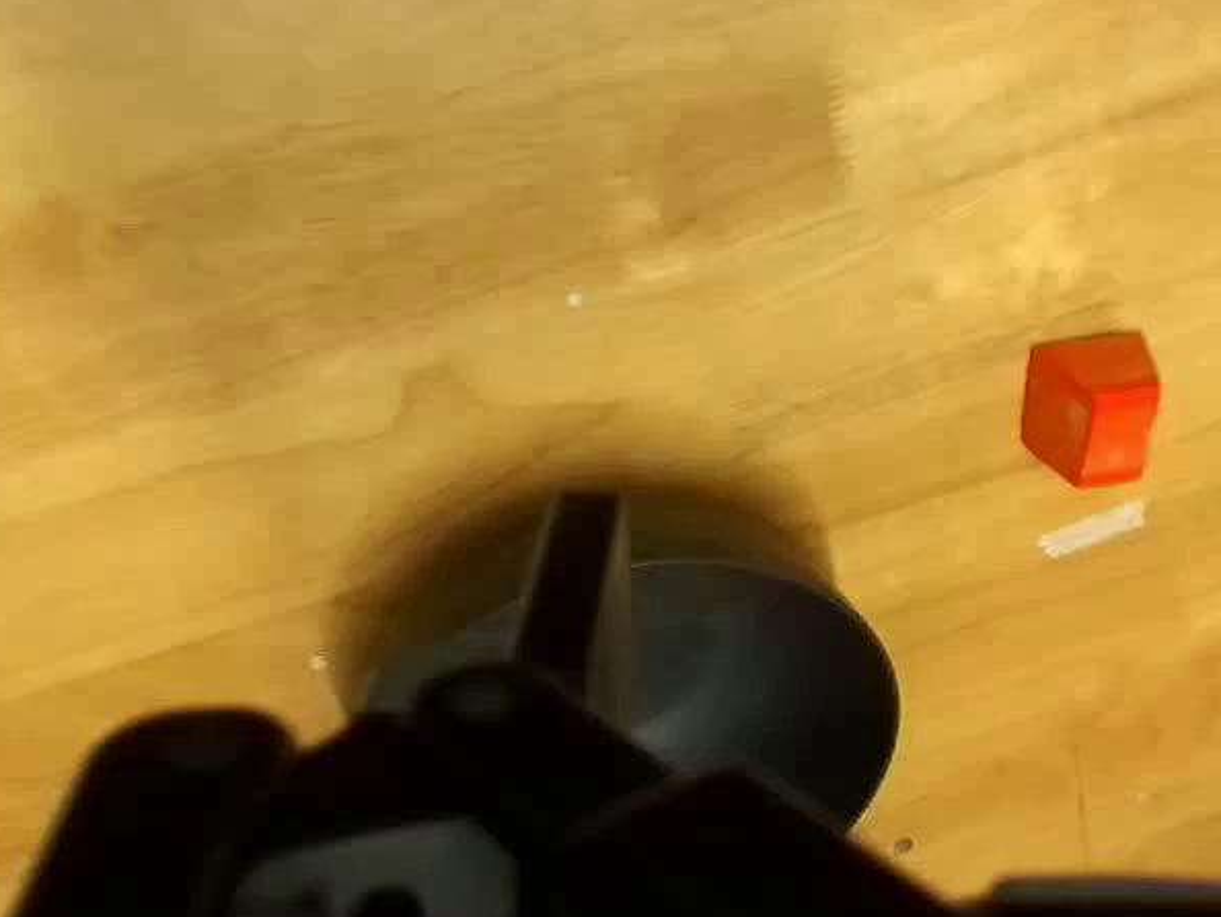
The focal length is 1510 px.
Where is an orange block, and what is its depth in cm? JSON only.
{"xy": [1086, 408], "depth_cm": 48.2}
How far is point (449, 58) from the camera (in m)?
0.394
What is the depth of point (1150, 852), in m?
0.668
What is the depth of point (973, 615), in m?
0.557
